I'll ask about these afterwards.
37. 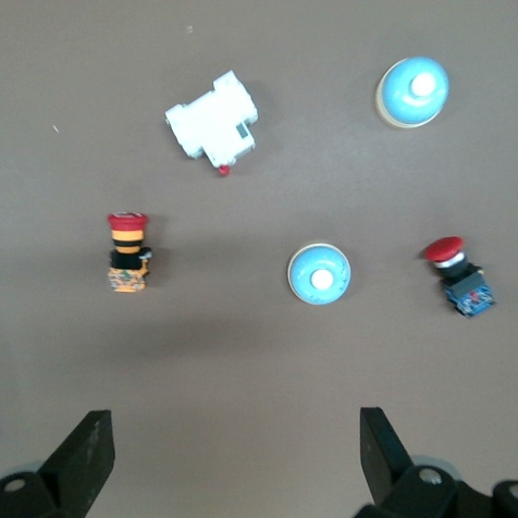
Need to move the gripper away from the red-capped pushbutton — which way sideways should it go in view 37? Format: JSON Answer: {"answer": "left"}
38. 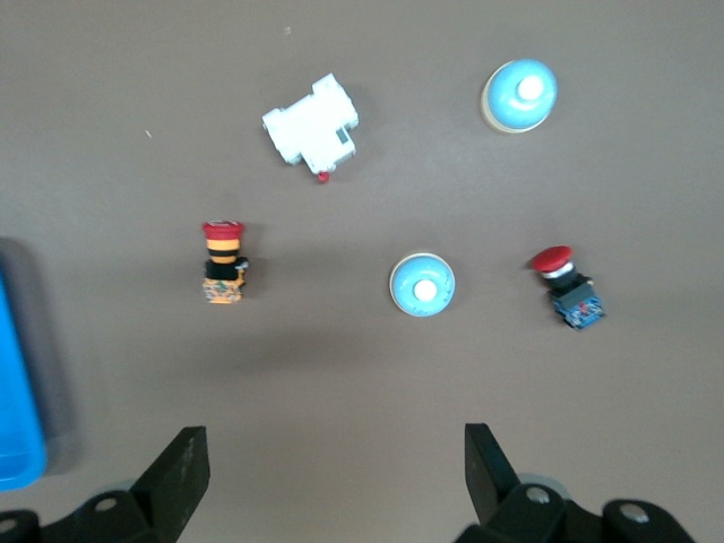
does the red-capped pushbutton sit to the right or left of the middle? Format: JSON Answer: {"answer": "right"}
